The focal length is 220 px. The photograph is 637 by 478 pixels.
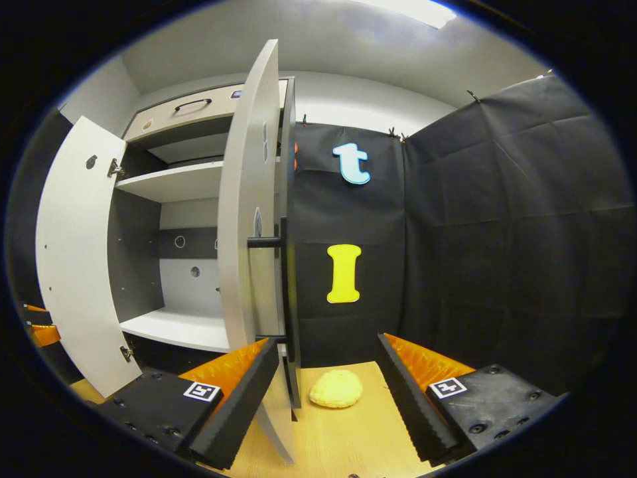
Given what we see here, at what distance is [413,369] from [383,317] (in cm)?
104.1

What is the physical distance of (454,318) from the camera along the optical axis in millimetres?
692

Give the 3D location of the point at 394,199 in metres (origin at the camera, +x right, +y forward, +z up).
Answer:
(0.409, 1.078, 0.244)

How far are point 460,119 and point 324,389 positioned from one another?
1.334 m

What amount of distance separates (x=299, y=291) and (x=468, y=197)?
2.854ft

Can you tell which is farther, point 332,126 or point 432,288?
point 332,126

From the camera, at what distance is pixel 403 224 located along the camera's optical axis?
106.9cm

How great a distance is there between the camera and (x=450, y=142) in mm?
760

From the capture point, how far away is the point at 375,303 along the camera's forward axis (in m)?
1.002

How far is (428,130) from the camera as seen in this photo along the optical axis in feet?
2.952

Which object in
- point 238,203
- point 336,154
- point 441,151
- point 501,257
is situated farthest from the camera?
point 336,154

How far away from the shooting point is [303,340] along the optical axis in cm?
91.4

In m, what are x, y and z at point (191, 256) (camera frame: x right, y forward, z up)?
(-0.418, 0.607, -0.063)

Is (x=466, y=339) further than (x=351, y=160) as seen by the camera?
No

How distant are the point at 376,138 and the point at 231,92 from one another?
97.3 cm

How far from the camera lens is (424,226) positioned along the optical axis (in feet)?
3.149

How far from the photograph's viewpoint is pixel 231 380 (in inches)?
3.14
